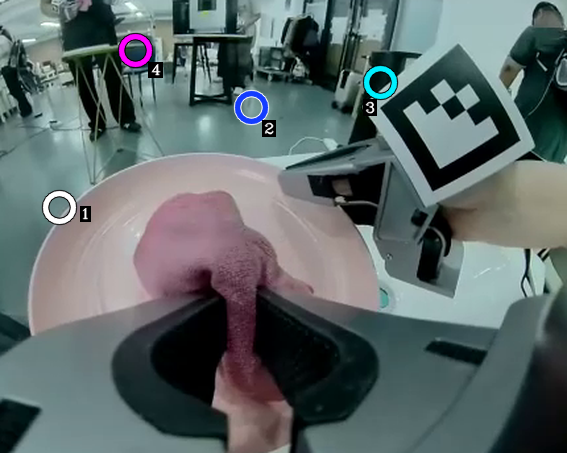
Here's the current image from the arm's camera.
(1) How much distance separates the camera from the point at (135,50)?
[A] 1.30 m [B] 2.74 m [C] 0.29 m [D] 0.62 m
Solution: [A] 1.30 m
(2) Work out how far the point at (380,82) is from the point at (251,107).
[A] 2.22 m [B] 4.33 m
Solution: [A] 2.22 m
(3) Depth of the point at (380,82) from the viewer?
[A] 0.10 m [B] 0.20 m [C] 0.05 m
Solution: [B] 0.20 m
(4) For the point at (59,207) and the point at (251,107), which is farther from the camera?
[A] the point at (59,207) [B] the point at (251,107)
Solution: [B] the point at (251,107)
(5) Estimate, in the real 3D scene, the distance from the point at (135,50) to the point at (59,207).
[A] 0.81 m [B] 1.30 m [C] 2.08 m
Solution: [C] 2.08 m
